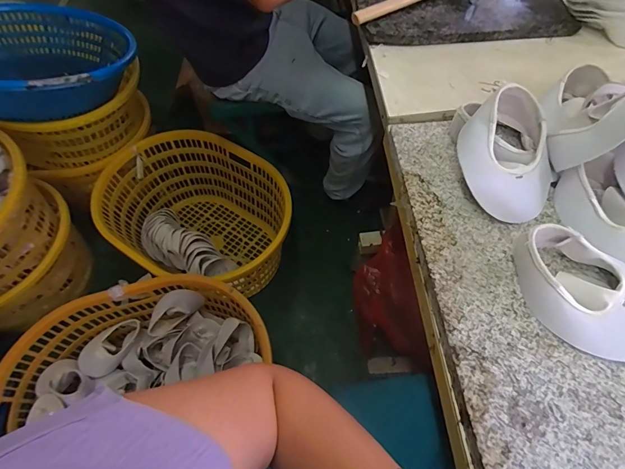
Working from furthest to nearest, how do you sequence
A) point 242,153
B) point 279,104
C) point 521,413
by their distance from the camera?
point 242,153 > point 279,104 > point 521,413

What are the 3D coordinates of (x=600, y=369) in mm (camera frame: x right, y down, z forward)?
(282, 132, 356)

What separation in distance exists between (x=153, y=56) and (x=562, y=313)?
54.79 inches

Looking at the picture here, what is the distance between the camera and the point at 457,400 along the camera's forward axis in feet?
1.180

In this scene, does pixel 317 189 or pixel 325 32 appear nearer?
pixel 325 32

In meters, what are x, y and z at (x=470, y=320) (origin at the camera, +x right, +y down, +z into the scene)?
(0.167, 0.091, 0.386)

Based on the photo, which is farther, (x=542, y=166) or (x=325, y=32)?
(x=325, y=32)

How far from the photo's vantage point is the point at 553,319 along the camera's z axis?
1.221 feet

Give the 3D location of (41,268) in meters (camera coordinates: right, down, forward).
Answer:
(-0.732, 0.092, 0.984)

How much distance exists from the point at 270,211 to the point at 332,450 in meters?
1.069

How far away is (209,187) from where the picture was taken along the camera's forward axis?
4.664 feet

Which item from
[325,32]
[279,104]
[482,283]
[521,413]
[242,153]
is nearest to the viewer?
[521,413]

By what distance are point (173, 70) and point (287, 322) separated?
1040 mm

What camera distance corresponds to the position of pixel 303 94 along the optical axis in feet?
2.996

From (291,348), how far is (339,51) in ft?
3.056

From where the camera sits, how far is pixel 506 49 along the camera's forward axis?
2.113 feet

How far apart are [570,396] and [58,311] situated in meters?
1.018

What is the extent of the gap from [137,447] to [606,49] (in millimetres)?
854

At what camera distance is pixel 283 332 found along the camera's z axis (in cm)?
117.5

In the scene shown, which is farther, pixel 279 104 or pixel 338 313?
pixel 338 313

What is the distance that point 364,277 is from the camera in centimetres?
109.2

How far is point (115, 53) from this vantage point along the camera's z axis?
112.3 centimetres

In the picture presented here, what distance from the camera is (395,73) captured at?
24.60 inches
